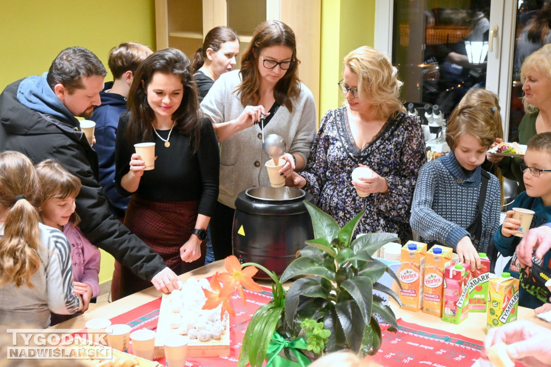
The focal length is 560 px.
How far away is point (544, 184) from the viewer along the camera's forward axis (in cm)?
177

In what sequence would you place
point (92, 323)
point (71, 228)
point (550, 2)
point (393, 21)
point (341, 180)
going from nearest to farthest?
point (92, 323), point (71, 228), point (341, 180), point (550, 2), point (393, 21)

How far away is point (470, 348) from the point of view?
1.39 metres

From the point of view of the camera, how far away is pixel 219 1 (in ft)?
11.0

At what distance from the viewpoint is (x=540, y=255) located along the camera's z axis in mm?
1572

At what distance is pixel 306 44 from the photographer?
10.6ft

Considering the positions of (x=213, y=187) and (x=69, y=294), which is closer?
(x=69, y=294)

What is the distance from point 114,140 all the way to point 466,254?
152 centimetres

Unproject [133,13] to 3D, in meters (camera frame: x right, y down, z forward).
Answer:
(-0.94, -1.12, 3.68)

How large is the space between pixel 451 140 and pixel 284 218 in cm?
68

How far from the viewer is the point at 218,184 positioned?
2.05 meters

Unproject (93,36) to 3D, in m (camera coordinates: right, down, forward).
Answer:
(-1.13, -0.91, 3.46)

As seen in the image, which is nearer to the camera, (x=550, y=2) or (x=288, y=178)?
(x=288, y=178)

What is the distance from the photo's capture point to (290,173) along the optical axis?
2045 mm

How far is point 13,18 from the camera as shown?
3.05m

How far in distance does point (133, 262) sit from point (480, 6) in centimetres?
255

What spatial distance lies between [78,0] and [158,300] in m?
2.36

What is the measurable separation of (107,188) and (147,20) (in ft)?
5.90

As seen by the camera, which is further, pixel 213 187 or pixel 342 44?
pixel 342 44

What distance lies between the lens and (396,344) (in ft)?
4.65

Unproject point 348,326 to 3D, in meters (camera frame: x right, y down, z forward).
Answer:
(0.15, 0.29, 1.12)

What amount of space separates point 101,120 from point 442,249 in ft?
5.14

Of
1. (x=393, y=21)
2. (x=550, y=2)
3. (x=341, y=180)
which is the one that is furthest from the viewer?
(x=393, y=21)
